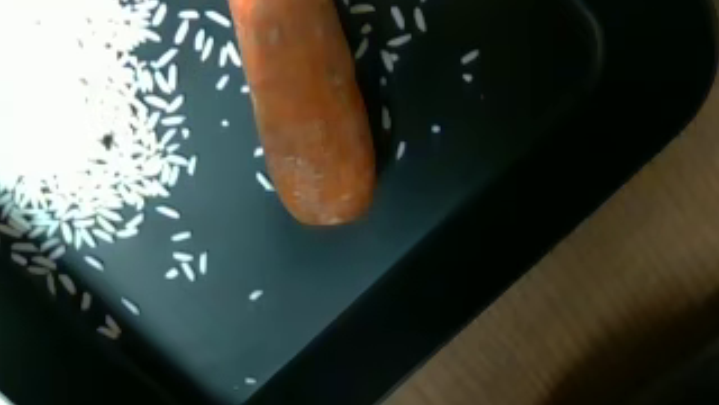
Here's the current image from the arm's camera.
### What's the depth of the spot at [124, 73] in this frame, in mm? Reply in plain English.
Its depth is about 195 millimetres.

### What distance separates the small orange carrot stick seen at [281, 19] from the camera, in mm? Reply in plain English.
Close to 176 millimetres.

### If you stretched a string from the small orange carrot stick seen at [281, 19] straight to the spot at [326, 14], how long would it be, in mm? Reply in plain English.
Roughly 12 millimetres.

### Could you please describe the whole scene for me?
A dark tray with a raised rim sits on a brown, wood-like surface. A rounded orange object that looks like a carrot lies in it, partly cut off by the top of the photo. Many small white grains resembling rice are scattered around it, with a very bright, overexposed pile at the upper left.

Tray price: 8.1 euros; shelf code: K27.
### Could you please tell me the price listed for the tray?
The listed price of the tray is 8.1 euros.

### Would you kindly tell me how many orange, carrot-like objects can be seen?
Just one.

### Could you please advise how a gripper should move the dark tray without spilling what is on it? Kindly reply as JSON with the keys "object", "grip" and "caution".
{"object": "dark tray", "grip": "hold it firmly by the raised rim", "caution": "keep it level and move slowly so the loose contents do not slide or spill"}

